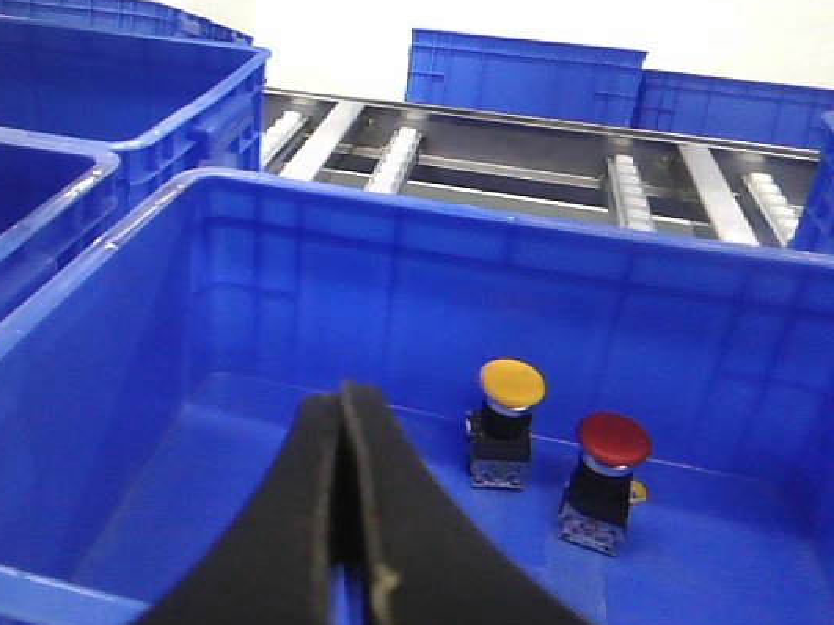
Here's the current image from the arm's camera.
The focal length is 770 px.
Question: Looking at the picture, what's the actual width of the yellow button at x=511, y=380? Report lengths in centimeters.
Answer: Probably around 3.4 centimeters.

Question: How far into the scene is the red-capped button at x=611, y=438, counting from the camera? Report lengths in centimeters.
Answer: It's about 39.3 centimeters away.

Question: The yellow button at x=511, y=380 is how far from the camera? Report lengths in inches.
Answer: Roughly 16.9 inches from the viewpoint.

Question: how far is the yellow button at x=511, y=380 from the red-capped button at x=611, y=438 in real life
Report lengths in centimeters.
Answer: I'd say 6.0 centimeters.

